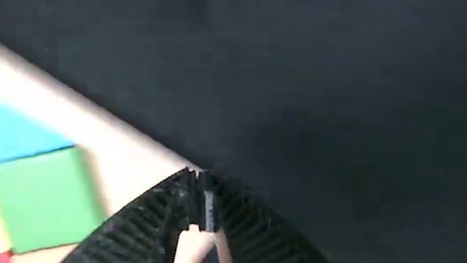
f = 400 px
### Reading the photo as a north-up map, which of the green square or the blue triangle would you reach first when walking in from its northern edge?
The blue triangle

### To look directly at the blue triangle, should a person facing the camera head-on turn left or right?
Right

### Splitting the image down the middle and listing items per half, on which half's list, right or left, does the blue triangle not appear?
Right

